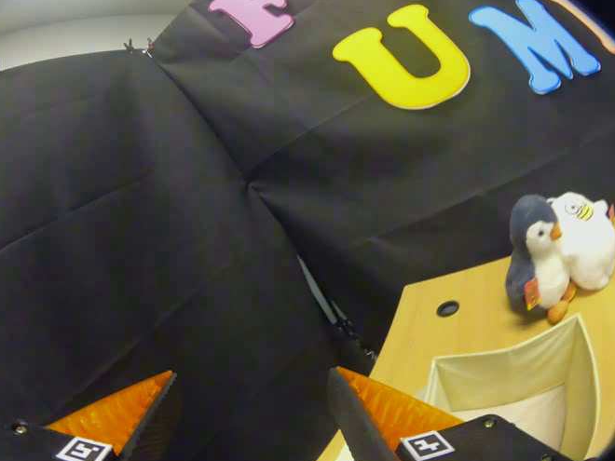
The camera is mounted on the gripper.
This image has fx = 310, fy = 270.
Along the camera's viewing axis, the wooden table @ (478, 329) is 52.1 cm out.
The distance between the lens and pixel (3, 325) is 33.3 cm.
How much farther pixel (334, 330) is than pixel (397, 155) from the camera: 23.7 cm.
From the viewpoint of this photo, pixel (158, 64) is 86.2 cm away.
